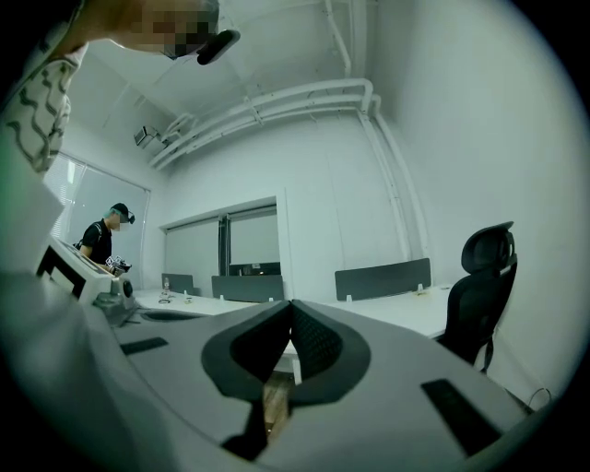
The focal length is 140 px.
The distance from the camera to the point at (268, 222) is 1.55 metres.
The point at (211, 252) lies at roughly 1.63 metres from the camera.
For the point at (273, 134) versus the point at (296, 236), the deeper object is the point at (273, 134).
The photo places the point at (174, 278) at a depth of 1.49 metres.
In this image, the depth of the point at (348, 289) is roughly 0.99 metres.
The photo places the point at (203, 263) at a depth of 1.64 metres.
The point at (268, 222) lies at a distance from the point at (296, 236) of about 0.44 metres.
